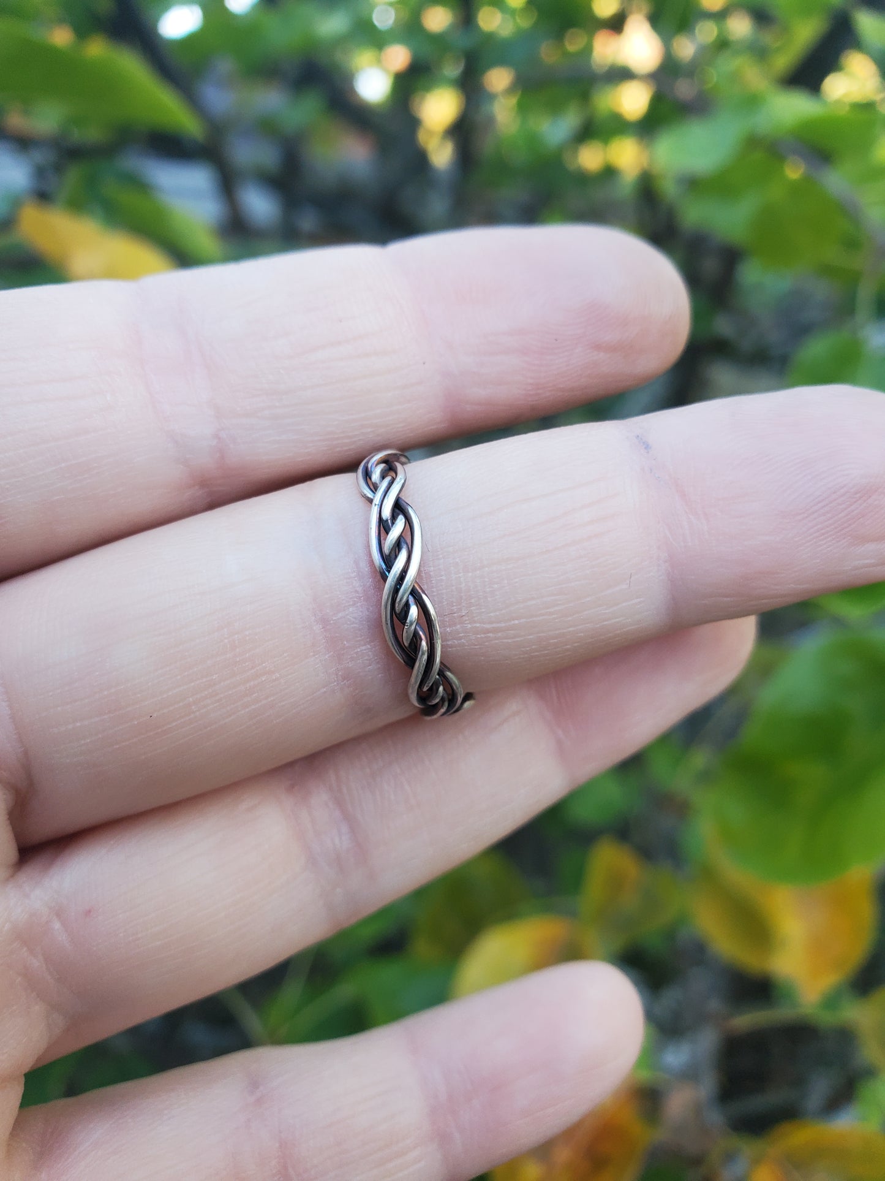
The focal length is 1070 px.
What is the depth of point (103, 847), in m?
0.080
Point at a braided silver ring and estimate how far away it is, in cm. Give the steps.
Pixel: (406, 588)
Edge pixels: (375, 451), (436, 716)
Apparent span = √((436 - 375)² + (716 - 451)²) = 272 px
Real span ≈ 1.9 cm
Depth = focal length × real span / apparent span = 1070 × 1.9 / 272 = 7.5 cm
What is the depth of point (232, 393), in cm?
8.3
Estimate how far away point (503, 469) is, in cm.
7.8
